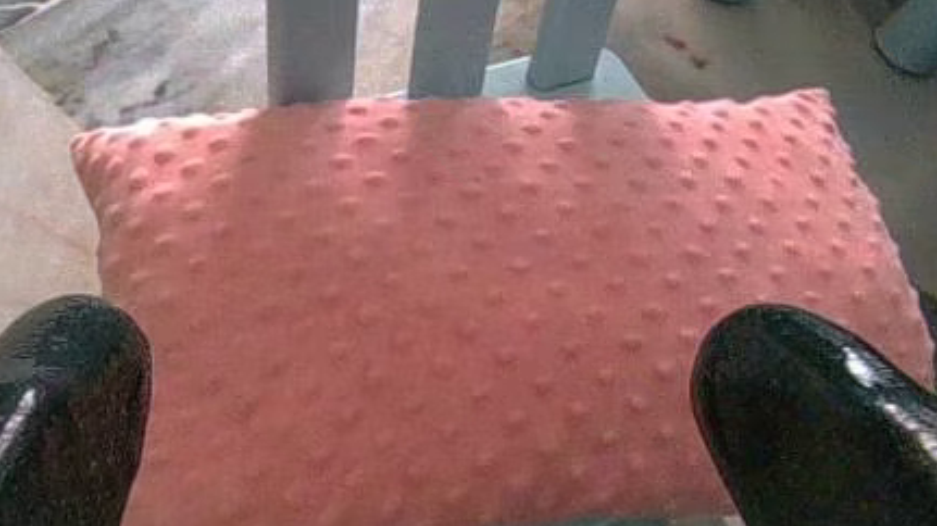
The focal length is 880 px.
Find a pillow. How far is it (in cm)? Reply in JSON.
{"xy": [494, 316], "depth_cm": 38.4}
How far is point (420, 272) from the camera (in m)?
0.388
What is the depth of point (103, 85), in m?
0.864
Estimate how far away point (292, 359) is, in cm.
36.5
